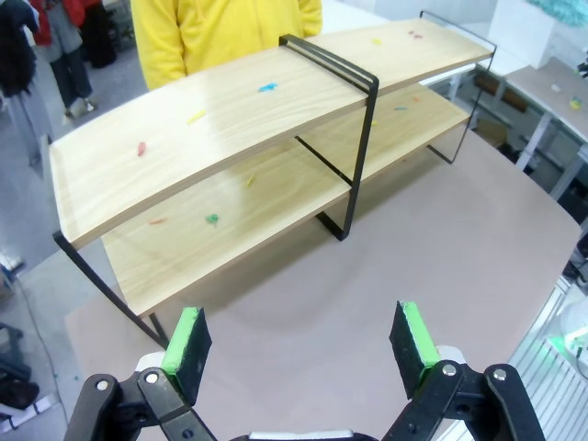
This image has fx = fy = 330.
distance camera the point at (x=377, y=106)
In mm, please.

Looks like 698 millimeters.

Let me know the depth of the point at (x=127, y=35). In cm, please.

Estimated at 305 centimeters.

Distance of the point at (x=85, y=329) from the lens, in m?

About 0.55 meters.

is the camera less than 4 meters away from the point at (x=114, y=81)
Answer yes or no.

Yes

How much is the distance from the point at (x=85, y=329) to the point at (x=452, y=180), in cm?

Roughly 92 centimeters.

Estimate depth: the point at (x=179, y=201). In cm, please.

Its depth is about 54 centimeters.

